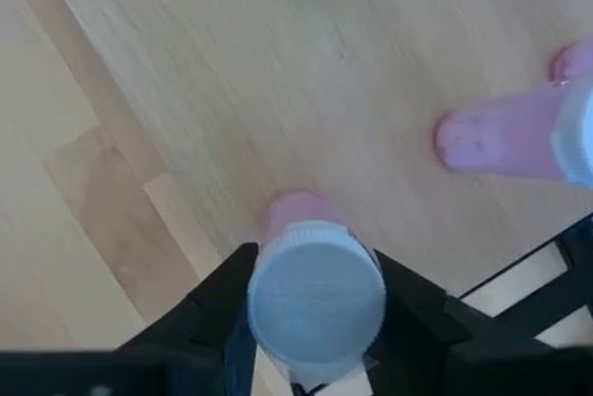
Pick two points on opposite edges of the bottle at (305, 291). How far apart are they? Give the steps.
Actual span ≈ 2.6 cm
Endpoints: (254, 334), (362, 245)
Span in pixels = sqrt((362 - 254)^2 + (334 - 245)^2) = 140 px
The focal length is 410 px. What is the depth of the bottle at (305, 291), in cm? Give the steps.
Distance = focal length * actual span / span in pixels = 410 * 2.6 / 140 = 7.6 cm
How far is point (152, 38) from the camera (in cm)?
12.7
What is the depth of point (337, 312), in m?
0.077
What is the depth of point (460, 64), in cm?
13.8
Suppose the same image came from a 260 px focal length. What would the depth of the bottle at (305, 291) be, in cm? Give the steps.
Distance = focal length * actual span / span in pixels = 260 * 2.6 / 140 = 4.8 cm
